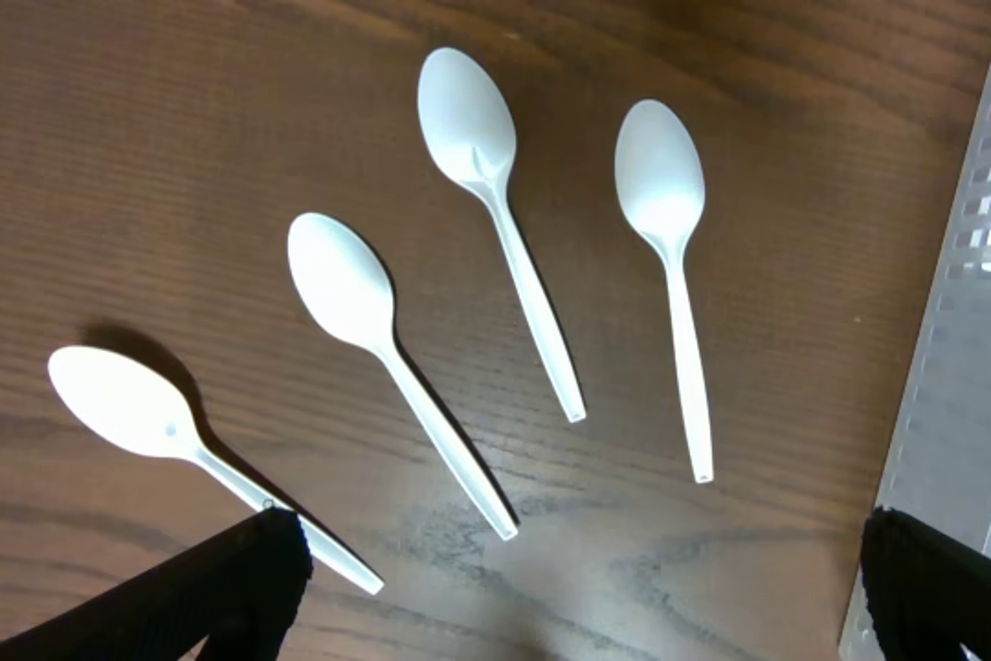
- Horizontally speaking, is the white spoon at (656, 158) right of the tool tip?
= yes
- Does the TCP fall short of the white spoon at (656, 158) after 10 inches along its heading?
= no
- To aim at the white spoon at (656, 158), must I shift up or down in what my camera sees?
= up
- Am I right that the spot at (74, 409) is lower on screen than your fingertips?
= no
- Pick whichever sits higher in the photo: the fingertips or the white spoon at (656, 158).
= the white spoon at (656, 158)
